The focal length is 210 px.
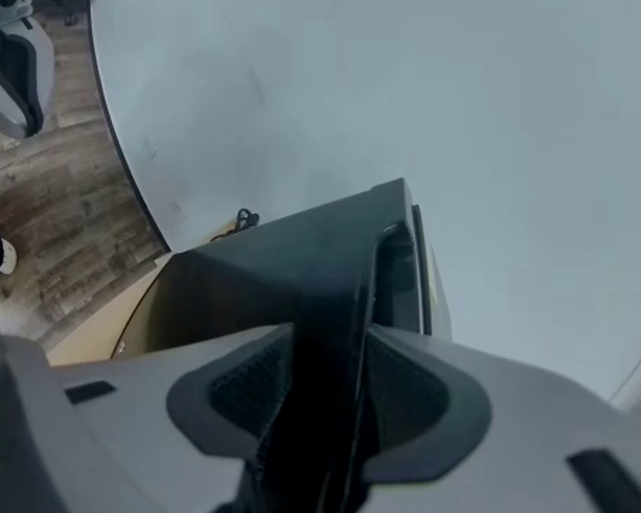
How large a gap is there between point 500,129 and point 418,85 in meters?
0.181

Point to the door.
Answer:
[283,263]

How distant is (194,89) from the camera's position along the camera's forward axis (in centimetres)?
46.3

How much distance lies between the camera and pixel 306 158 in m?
0.472

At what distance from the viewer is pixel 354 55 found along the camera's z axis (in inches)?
11.90

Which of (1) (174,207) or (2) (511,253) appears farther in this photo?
(1) (174,207)

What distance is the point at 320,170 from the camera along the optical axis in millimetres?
477

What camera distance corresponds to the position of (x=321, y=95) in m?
0.373

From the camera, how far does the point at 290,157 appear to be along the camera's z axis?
48.3 centimetres

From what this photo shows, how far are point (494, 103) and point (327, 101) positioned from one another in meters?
0.335

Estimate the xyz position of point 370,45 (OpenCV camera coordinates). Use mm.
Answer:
(92, -394, 282)

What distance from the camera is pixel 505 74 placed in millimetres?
220

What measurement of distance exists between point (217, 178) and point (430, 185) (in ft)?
2.011

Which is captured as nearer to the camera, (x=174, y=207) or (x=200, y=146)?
(x=200, y=146)

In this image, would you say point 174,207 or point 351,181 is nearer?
point 351,181

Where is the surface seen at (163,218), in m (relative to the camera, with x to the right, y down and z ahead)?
(-0.760, -0.161, 0.898)

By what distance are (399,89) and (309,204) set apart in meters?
0.340

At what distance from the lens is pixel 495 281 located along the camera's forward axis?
0.466 m
